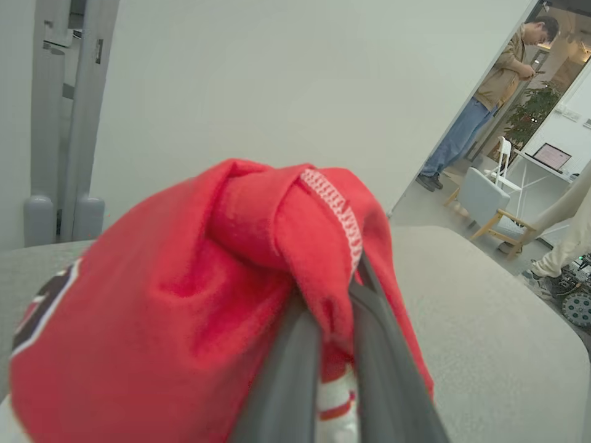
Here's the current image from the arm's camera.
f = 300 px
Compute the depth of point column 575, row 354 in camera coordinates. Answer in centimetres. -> 51.0
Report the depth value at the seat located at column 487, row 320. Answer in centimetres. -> 48.9
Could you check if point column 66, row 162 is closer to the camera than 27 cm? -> no
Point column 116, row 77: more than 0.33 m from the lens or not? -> yes
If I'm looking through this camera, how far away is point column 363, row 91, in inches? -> 28.4
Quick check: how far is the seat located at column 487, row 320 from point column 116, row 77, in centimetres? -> 71.3
